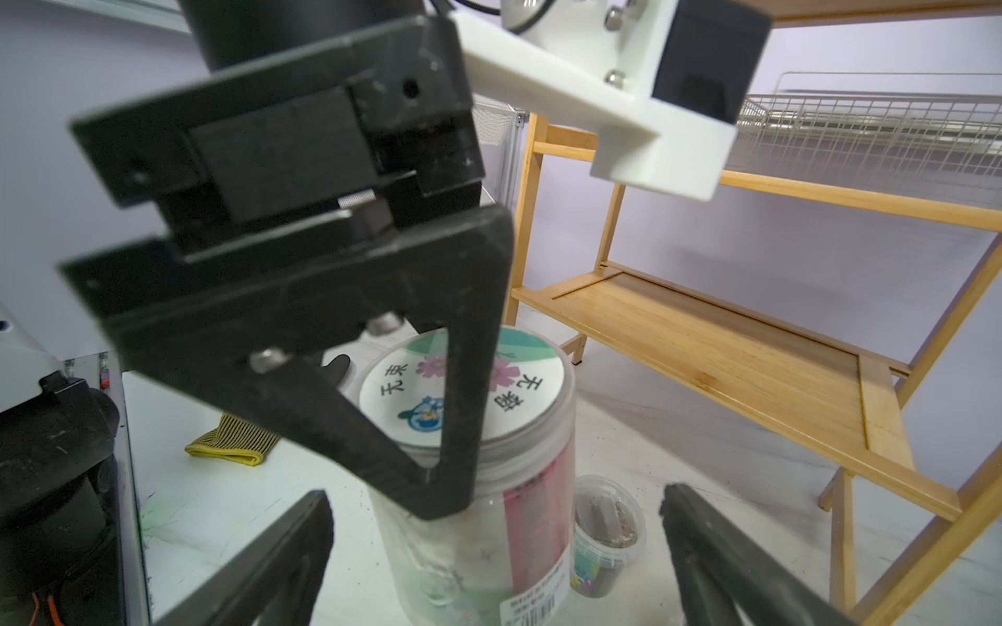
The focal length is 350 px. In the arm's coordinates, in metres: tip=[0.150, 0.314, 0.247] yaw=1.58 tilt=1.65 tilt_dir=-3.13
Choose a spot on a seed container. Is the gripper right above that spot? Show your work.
Seed container: pixel (488, 553)
Spot straight below the gripper: (484, 588)
Offset right in the picture ≈ 0.000 m
Offset up in the picture ≈ 0.005 m
Picture right, in the arm's axes = (cos(yaw), sin(yaw)) = (cos(1.58), sin(1.58)) = (-0.009, 1.000)
Picture up, in the arm's axes = (-sin(yaw), cos(yaw)) = (-1.000, -0.009)
Move = offset right × picture right + offset up × picture up = 0.000 × (-0.009, 1.000) + 0.005 × (-1.000, -0.009) = (-0.005, 0.000) m
Goal = tip + move = (0.150, 0.314) + (-0.005, 0.000) = (0.145, 0.314) m
Distance to move = √((-0.005)² + 0.000²) = 0.005 m
Lined up (within 0.02 m)? 0.005 < 0.02, so yes
